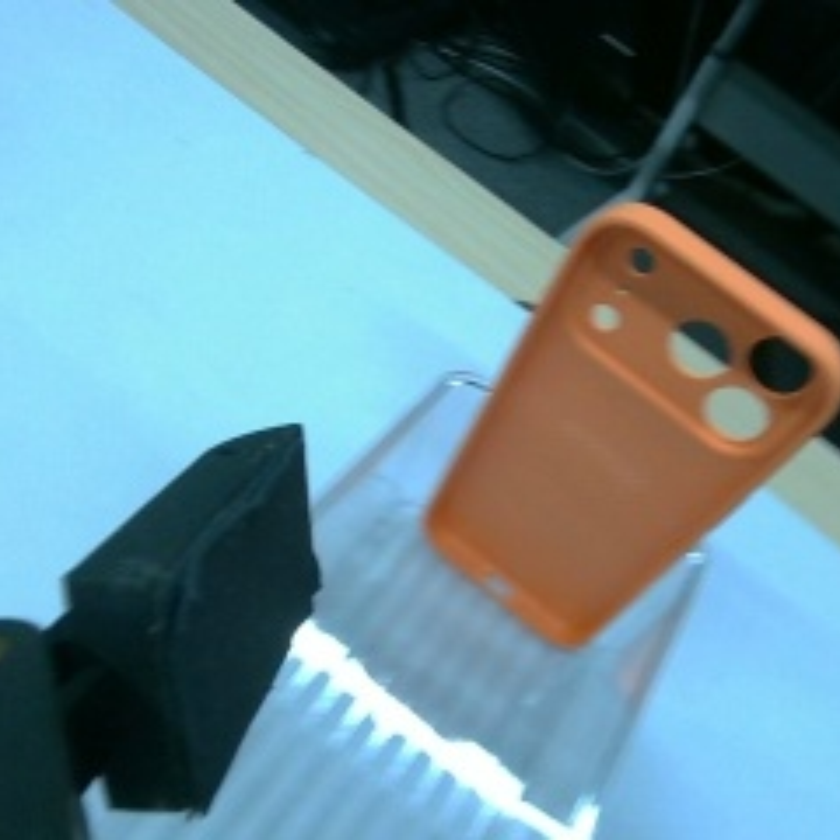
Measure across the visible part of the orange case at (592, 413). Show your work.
True size ≈ 7.3 cm
Edges: (517, 357), (724, 513)
Apparent size = sqrt((724 - 517)^2 + (513 - 357)^2) = 259 px
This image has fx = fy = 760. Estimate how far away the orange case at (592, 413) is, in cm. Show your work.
Depth = focal length * true size / apparent size = 760 * 7.3 / 259 = 21.4 cm
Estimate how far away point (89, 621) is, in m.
0.061
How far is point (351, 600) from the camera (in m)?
0.257
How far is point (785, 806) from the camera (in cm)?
27.6
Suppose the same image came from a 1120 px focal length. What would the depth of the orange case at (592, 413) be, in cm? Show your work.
Depth = focal length * true size / apparent size = 1120 * 7.3 / 259 = 31.6 cm
